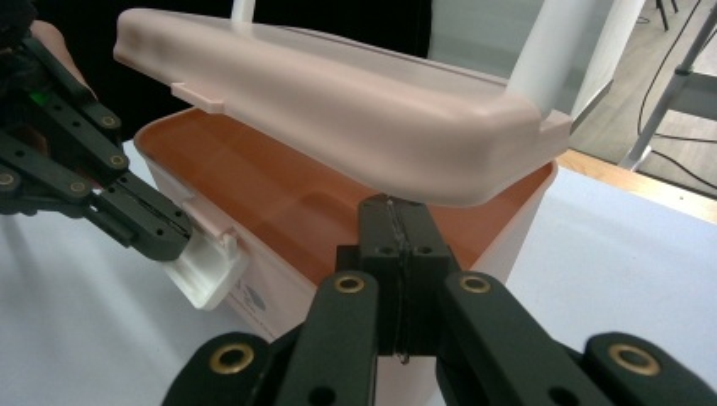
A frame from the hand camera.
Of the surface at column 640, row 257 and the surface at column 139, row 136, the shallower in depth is the surface at column 139, row 136.
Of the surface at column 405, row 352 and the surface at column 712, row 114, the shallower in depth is the surface at column 405, row 352.
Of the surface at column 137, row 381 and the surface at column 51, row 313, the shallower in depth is the surface at column 137, row 381.
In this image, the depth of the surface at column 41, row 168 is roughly 14.7 centimeters.
